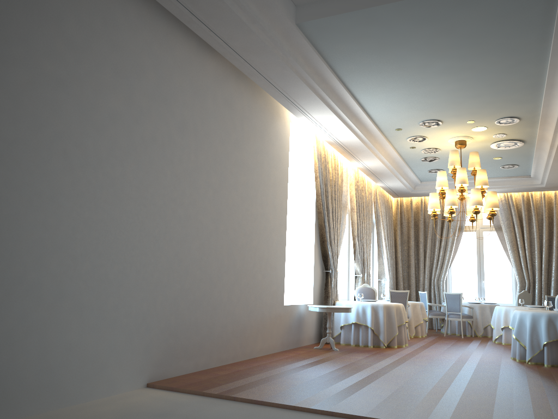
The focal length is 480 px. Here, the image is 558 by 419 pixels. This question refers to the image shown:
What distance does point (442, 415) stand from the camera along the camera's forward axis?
14.0 feet

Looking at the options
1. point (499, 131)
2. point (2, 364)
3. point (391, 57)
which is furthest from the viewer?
point (499, 131)

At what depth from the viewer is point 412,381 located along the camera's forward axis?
19.4 feet

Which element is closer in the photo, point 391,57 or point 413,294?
point 391,57

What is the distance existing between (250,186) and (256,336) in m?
2.30

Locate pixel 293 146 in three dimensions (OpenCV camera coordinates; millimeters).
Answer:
(320, -1342, 10306)

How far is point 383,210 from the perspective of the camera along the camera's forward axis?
14.3m

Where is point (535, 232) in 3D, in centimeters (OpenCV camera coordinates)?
(729, 64, 1371)

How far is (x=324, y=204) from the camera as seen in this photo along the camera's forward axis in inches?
390

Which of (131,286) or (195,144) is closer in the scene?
(131,286)

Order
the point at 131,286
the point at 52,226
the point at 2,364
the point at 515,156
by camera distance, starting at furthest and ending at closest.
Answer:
the point at 515,156 > the point at 131,286 > the point at 52,226 > the point at 2,364

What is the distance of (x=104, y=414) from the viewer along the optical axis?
4041mm

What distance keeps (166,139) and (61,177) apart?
61.7 inches

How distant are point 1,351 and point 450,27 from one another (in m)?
5.87

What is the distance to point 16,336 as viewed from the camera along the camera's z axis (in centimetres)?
383

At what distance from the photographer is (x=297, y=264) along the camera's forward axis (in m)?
9.84

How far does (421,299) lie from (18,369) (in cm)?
1145

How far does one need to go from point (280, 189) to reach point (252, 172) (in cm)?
103

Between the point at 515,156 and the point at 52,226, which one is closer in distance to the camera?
the point at 52,226

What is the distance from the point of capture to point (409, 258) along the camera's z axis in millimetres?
15087

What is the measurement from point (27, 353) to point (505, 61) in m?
6.81

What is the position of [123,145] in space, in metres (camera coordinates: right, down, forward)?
(-1.60, -0.66, 4.98)

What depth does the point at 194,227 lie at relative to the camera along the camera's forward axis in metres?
6.06
